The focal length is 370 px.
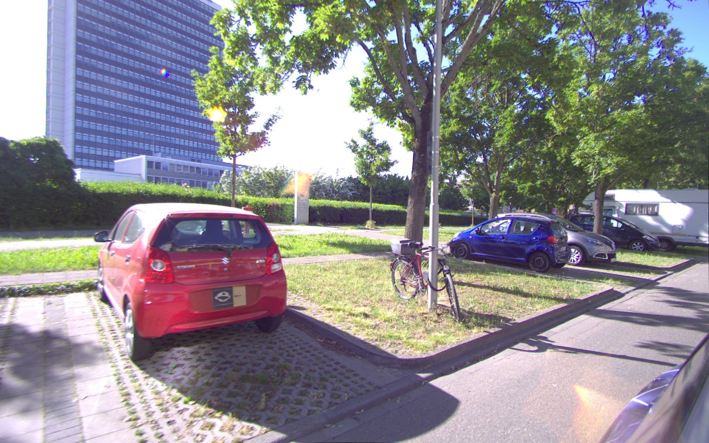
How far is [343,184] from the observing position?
55962 mm

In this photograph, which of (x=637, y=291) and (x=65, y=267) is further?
(x=637, y=291)

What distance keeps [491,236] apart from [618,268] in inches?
154

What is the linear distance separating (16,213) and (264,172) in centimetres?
3478

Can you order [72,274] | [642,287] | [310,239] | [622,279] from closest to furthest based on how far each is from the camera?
[72,274], [642,287], [622,279], [310,239]

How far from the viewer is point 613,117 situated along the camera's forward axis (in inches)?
503

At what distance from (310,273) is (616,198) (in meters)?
19.1

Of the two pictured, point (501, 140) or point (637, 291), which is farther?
point (501, 140)

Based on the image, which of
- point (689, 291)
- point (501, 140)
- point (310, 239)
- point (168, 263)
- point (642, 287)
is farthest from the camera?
point (501, 140)

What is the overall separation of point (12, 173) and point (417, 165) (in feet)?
83.6

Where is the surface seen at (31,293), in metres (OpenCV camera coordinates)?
(-4.65, 1.07, 5.34)

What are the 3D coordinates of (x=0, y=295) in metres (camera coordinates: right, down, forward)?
(-4.95, 1.07, 5.18)

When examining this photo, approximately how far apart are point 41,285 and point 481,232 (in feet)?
34.1

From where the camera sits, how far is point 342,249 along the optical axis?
36.4 ft

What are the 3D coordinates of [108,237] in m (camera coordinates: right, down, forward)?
(-3.20, 0.27, 4.87)

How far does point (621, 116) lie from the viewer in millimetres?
12134

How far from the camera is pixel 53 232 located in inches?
448

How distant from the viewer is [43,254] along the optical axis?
729 cm

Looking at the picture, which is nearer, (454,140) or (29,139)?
(29,139)

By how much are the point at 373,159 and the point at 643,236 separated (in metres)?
14.0

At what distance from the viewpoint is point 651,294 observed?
7577mm

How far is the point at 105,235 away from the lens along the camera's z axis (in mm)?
4826

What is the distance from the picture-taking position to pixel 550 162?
33761mm
